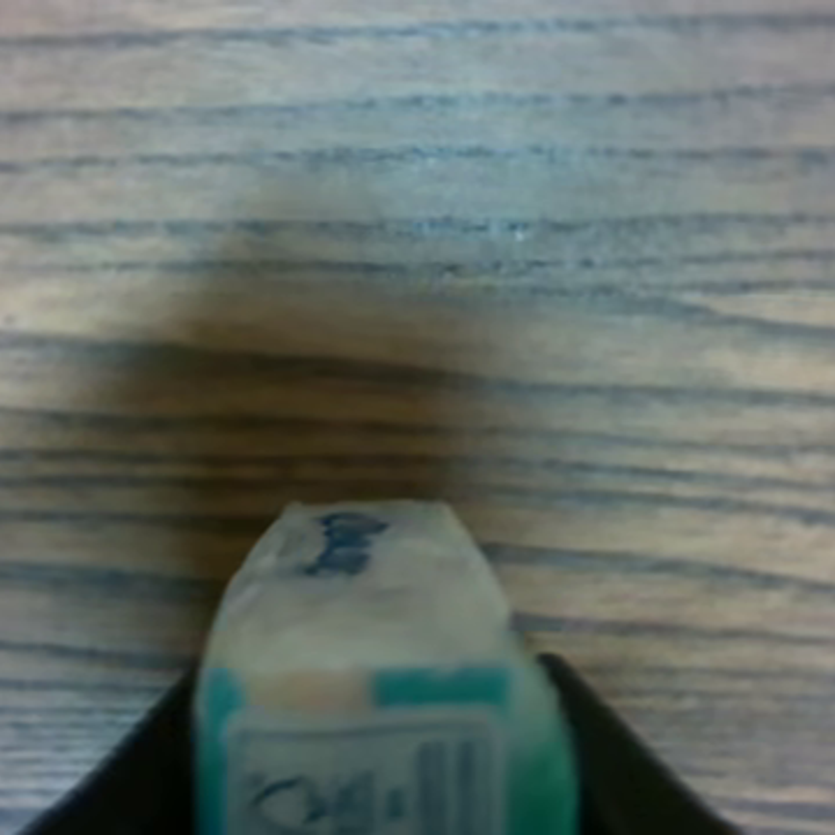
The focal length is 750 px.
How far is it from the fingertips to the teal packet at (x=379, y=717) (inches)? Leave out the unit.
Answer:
1.3
